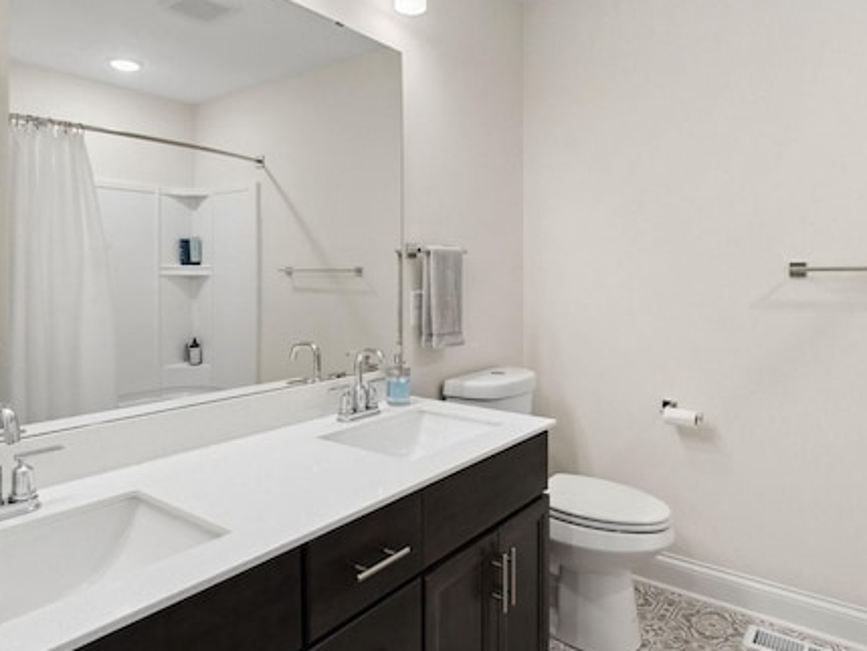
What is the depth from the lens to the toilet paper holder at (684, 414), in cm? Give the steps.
Edge pixels: (660, 408), (703, 422)
Actual span across the view ≈ 16.6 cm
Span in pixels = √((703 - 660)² + (422 - 408)²) = 45 px
Focal length ≈ 590 px
Distance from the camera = focal length × actual span / span in pixels = 590 × 16.6 / 45 = 217.6 cm
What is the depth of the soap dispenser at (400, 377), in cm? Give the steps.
Edge pixels: (398, 348), (398, 406)
Actual span across the view ≈ 18.0 cm
Span in pixels = 406 - 348 = 58 px
Distance from the camera = focal length × actual span / span in pixels = 590 × 18.0 / 58 = 183.1 cm
